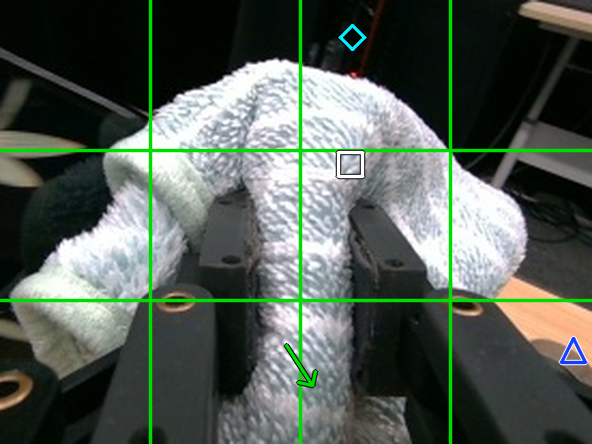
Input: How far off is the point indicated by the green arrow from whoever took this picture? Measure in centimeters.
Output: Approx. 7.5 centimetres.
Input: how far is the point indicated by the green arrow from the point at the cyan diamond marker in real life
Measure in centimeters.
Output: Approx. 188.6 centimetres.
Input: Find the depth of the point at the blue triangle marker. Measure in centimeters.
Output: Approx. 37.3 centimetres.
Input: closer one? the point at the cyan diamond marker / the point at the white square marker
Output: The point at the white square marker.
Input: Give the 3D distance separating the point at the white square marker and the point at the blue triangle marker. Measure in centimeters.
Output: Approx. 36.2 centimetres.
